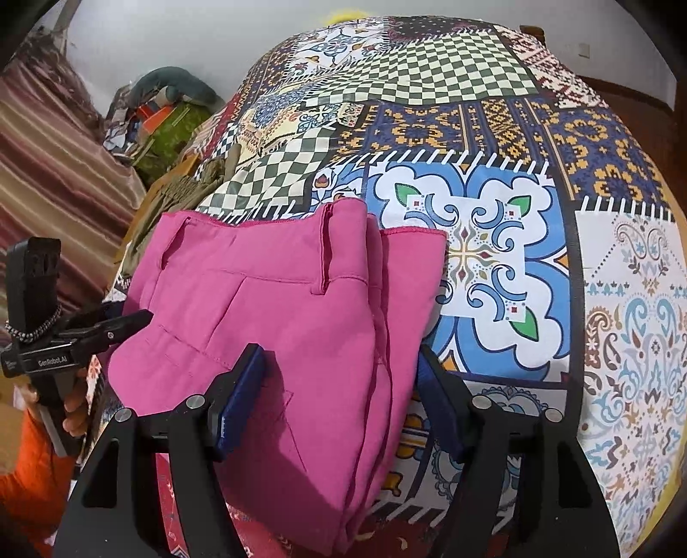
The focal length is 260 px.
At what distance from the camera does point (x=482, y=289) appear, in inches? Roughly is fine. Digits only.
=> 5
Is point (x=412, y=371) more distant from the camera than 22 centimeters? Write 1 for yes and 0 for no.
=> 0
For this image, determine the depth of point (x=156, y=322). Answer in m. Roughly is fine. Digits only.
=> 0.15
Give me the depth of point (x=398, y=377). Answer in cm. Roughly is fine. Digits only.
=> 10
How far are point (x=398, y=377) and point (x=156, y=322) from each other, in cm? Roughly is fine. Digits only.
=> 16
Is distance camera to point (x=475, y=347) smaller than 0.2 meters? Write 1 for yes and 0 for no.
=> 1
